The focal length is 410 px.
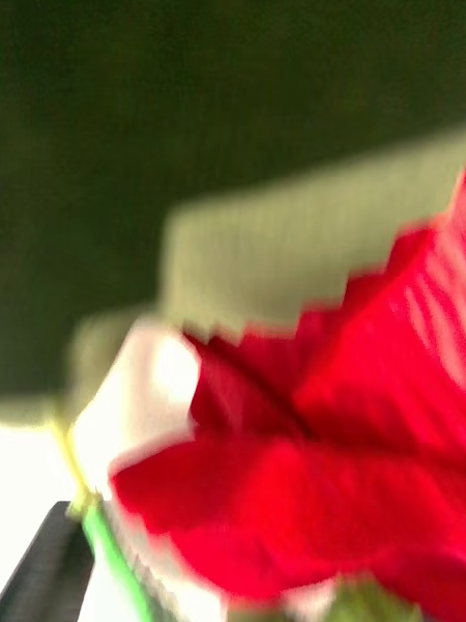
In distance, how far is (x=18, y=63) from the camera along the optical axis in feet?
0.39

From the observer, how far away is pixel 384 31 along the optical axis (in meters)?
0.12

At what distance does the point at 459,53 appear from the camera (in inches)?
4.52

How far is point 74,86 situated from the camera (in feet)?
0.39

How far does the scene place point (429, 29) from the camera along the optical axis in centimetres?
11.5

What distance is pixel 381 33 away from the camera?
0.12 m

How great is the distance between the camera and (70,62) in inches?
4.63

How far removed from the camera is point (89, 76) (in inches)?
4.61

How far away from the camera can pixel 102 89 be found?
11.7cm
